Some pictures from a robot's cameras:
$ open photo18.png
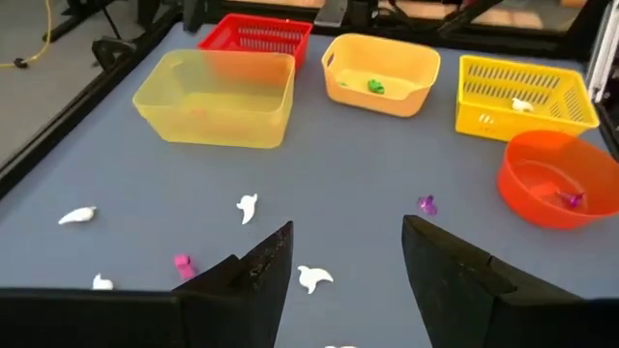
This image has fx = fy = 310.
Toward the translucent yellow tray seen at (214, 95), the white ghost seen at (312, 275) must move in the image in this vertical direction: up.
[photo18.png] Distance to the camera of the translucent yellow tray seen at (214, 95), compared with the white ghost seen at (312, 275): farther.
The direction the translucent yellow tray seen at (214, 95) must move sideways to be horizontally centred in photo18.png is right.
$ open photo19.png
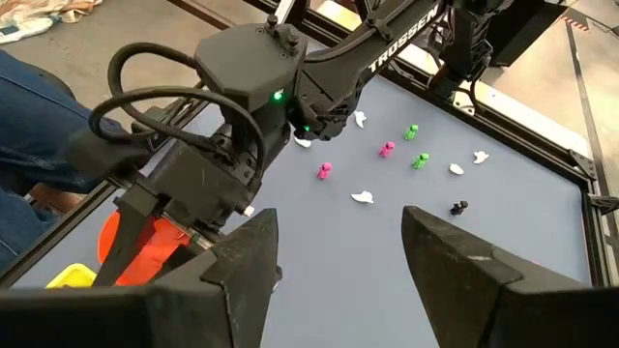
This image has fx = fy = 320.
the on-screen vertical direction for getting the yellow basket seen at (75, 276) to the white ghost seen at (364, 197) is up
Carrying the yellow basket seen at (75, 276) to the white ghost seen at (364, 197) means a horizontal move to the right in the frame.
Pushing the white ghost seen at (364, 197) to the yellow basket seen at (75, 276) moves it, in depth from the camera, closer
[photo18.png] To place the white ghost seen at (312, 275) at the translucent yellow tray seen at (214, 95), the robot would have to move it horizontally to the left in the image.
